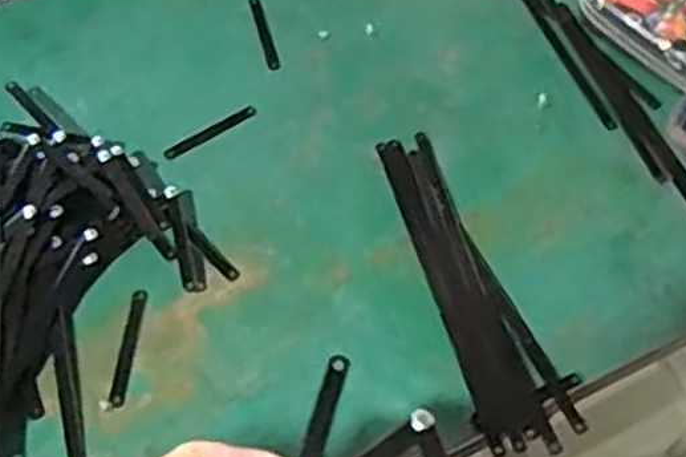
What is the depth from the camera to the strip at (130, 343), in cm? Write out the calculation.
Edge pixels: (143, 290), (113, 409)
Physical size across the view ≈ 10.2 cm
Size in pixels = √((143 − 113)² + (409 − 290)²) = 123 px
Focal length ≈ 940 px
Distance = focal length × physical size / size in pixels = 940 × 10.2 / 123 = 78.0 cm
